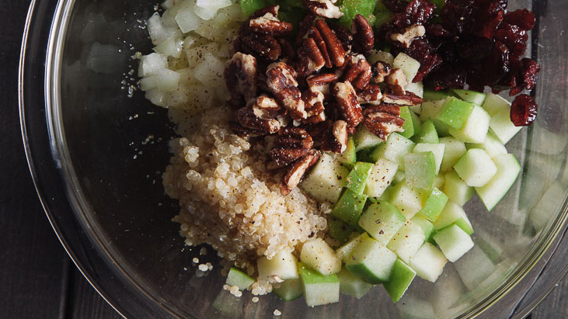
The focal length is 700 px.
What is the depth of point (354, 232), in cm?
25.6
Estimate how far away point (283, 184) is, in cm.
24.1
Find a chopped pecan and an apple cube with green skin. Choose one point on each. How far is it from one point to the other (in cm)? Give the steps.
Chopped pecan: pixel (286, 88), depth ≈ 24.0 cm
Apple cube with green skin: pixel (500, 180), depth ≈ 26.0 cm
Offset in the image plane ≈ 8.5 cm
Depth offset = 26.0 − 24.0 = 2.0 cm
Total distance = √(offset in the image plane² + depth offset²) = √(8.5² + 2.0²) = 8.7 cm
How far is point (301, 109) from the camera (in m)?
0.24
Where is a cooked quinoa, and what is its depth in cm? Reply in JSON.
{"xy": [236, 198], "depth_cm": 23.4}
